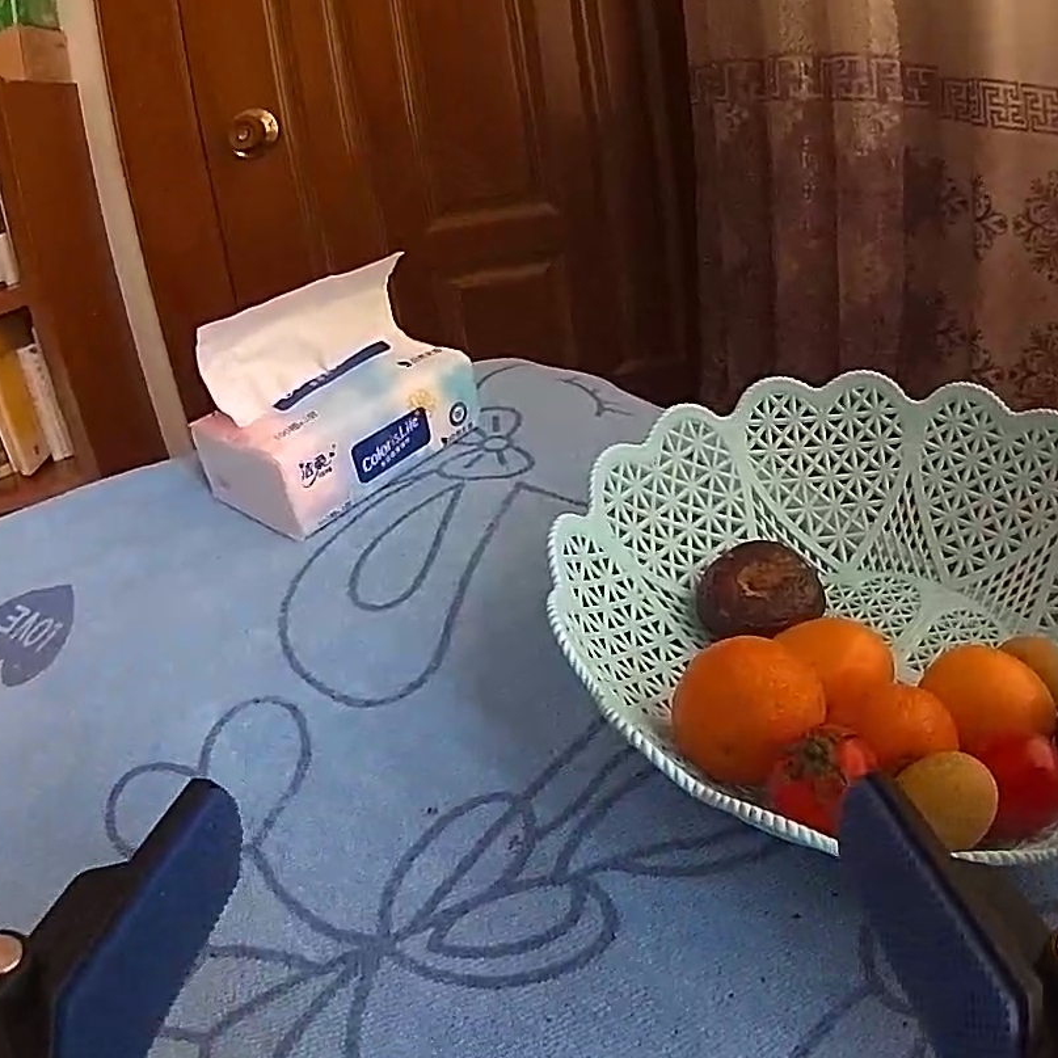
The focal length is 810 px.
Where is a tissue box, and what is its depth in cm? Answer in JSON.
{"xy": [337, 443], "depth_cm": 36.5}
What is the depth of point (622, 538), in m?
0.273
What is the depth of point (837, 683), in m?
0.206
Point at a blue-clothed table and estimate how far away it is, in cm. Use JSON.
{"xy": [416, 1007], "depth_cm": 17.5}
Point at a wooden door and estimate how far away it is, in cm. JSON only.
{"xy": [390, 24], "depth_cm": 91.3}
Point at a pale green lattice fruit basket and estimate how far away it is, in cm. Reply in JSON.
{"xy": [913, 470], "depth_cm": 29.5}
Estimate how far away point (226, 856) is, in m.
0.105
